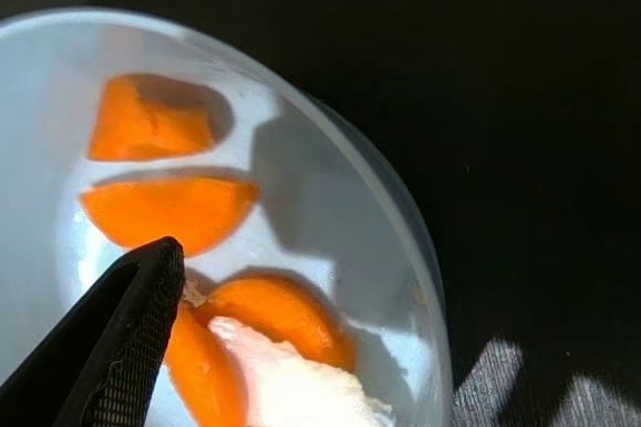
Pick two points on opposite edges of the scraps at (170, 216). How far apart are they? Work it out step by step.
Real size ≈ 3.3 cm
Endpoints: (87, 216), (246, 216)
Size in the image = 246 − 87 = 159 px
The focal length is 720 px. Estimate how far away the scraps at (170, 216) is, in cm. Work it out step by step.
Depth = focal length × real size ÷ size in the image = 720 × 3.3 ÷ 159 = 14.9 cm
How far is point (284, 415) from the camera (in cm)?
14.6
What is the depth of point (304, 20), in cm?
15.3
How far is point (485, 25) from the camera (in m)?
0.144
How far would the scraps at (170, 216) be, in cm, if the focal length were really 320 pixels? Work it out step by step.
Depth = focal length × real size ÷ size in the image = 320 × 3.3 ÷ 159 = 6.6 cm
